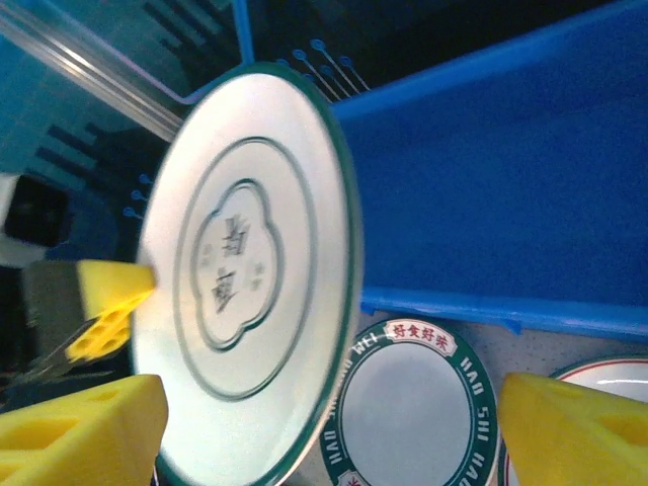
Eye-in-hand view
> Gust hitting the white plate seen at (622,377) on its outward-facing side: would it move left or right in the photo?
Left
> Where should a robot be, right or left of the white plate seen at (622,377), to push it away from the side edge of the picture it's nearest?
Right
